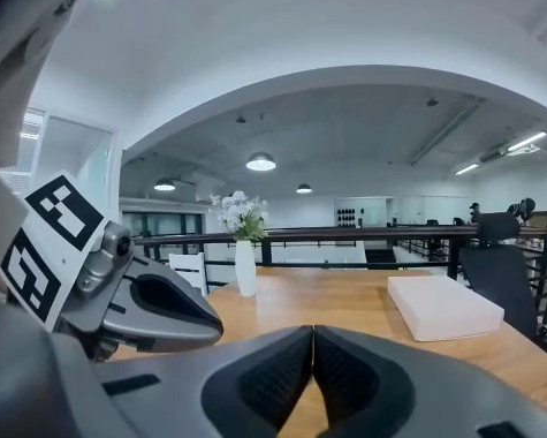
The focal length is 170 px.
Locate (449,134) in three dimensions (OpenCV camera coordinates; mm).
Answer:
(4161, -2316, 2764)

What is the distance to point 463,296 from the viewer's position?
260 millimetres

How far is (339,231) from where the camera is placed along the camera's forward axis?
3.327ft

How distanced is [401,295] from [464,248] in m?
0.577

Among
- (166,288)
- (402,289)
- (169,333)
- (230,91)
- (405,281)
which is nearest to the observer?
(169,333)

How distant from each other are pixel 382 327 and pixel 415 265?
30.96 inches

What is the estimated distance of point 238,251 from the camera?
632mm

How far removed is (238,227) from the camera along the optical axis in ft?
1.798

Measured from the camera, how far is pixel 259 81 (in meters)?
1.224

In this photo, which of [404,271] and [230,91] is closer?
[404,271]

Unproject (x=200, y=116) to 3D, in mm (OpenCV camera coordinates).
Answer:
(-740, -998, 1622)

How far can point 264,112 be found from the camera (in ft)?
10.932

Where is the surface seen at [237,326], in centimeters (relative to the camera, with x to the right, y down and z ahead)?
(-10.7, 28.5, 42.4)

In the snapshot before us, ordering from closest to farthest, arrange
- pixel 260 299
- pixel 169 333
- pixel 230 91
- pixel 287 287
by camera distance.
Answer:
pixel 169 333
pixel 260 299
pixel 287 287
pixel 230 91

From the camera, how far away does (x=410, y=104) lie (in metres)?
2.489

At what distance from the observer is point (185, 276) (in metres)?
1.234

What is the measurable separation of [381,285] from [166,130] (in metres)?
2.362

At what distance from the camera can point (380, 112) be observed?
2.952 m

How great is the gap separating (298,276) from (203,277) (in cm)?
72.5

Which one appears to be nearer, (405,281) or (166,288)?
(166,288)

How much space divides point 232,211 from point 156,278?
16.06 inches

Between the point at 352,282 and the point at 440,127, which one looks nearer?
the point at 352,282

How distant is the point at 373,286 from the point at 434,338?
1.246ft
